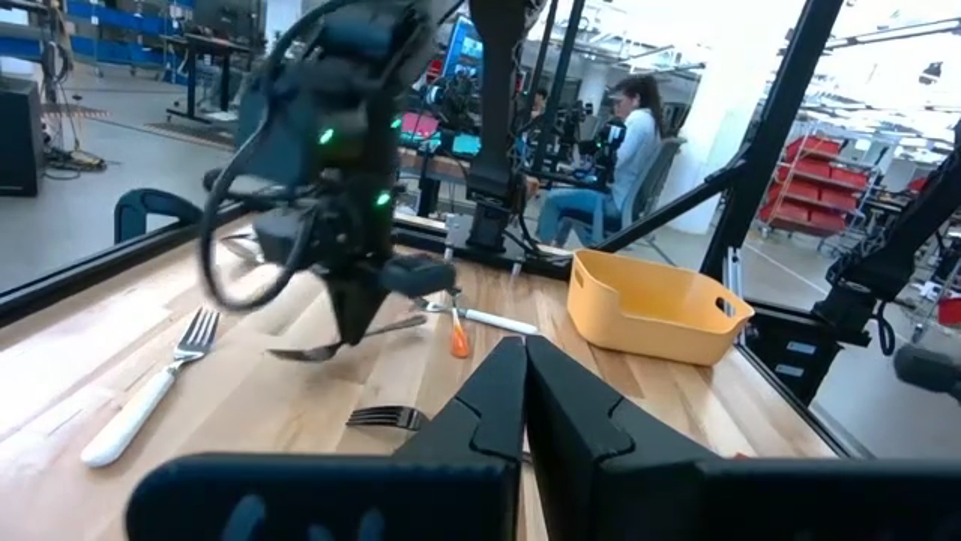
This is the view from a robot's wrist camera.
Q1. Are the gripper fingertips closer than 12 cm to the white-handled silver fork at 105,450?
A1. Nope.

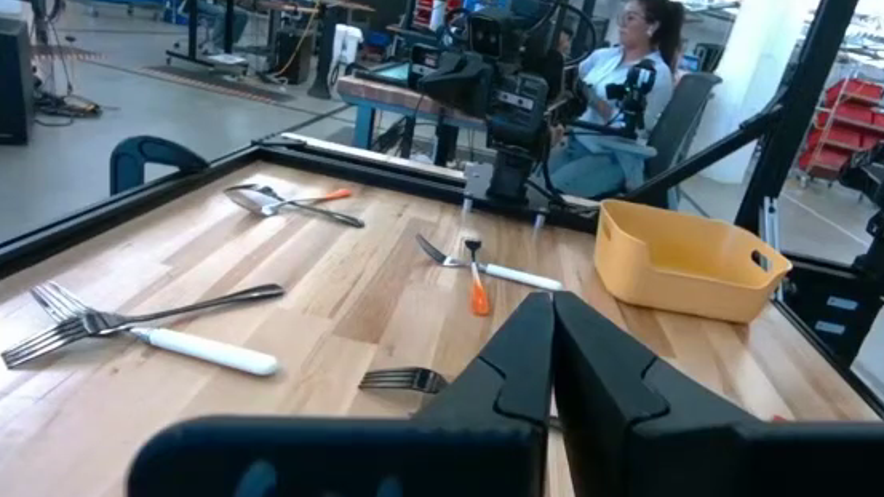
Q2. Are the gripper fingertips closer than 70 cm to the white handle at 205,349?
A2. Yep.

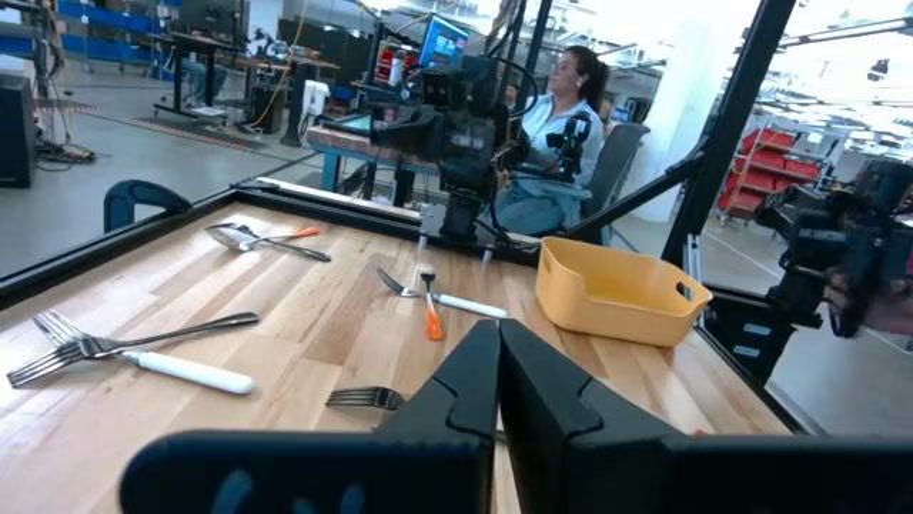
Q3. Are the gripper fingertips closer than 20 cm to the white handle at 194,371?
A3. Nope.

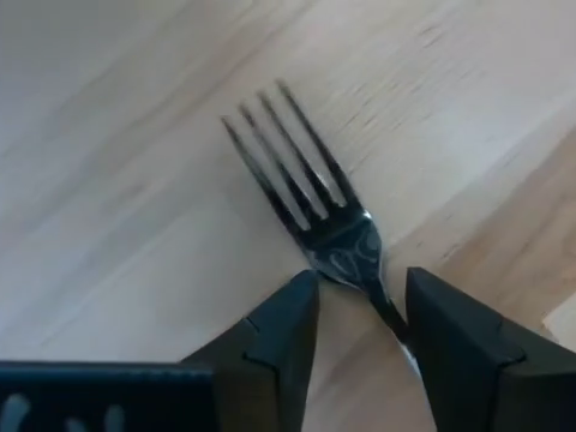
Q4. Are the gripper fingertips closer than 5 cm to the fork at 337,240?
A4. Yep.

